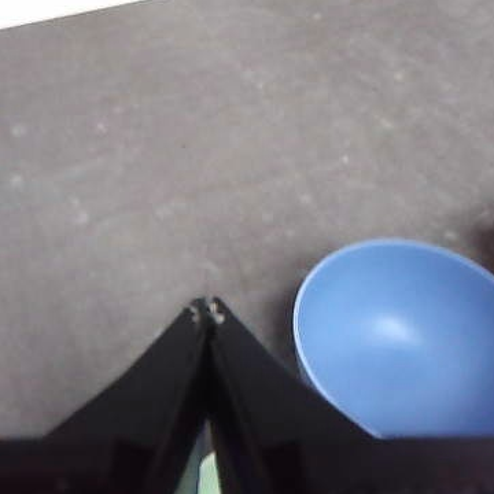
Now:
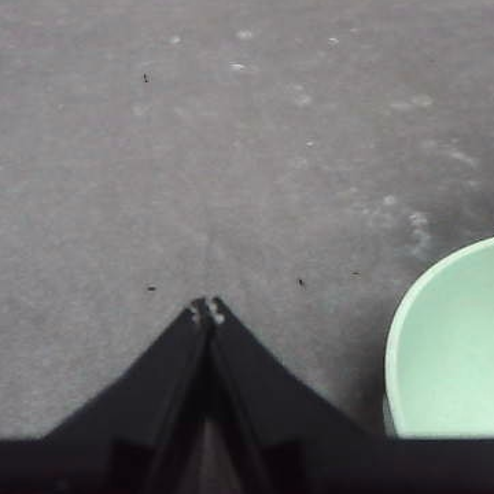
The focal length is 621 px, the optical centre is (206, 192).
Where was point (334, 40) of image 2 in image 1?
[101, 125]
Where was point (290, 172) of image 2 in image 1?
[80, 315]
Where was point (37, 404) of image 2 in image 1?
out of view
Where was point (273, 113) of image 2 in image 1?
[58, 240]
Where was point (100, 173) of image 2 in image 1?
out of view
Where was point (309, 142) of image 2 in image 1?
[92, 272]
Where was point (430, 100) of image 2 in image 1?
[185, 200]
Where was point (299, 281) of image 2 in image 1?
hidden
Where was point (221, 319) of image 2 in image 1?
on the gripper
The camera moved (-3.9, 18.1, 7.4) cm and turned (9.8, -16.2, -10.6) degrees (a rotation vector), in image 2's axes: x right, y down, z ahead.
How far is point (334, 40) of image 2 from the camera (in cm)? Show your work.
Same point in image 1: (101, 125)
Lens distortion: small
With the camera's turn undone = (101, 125) rotated by (-9.8, 16.2, 10.6) degrees = (282, 230)
Shift in y = 230 - 40 = 190 px
Pixels from centre = 230 - 192 = 38 px
Depth = (focal length * move down - pixels from centre * move ahead) / shift = (621 * 18.1 - 38 * 7.4) / 190 = (11240.1 - 281.2) / 190 = 10958.9 / 190 = 57.7 cm
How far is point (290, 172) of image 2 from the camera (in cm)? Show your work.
Same point in image 1: (80, 315)
Lens distortion: small
With the camera's turn undone = (80, 315) rotated by (-9.8, 16.2, 10.6) degrees = (224, 416)
Shift in y = 416 - 172 = 244 px
Pixels from centre = 416 - 192 = 224 px
Depth = (focal length * move down - pixels from centre * move ahead) / shift = (621 * 18.1 - 224 * 7.4) / 244 = (11240.1 - 1657.6) / 244 = 9582.5 / 244 = 39.3 cm
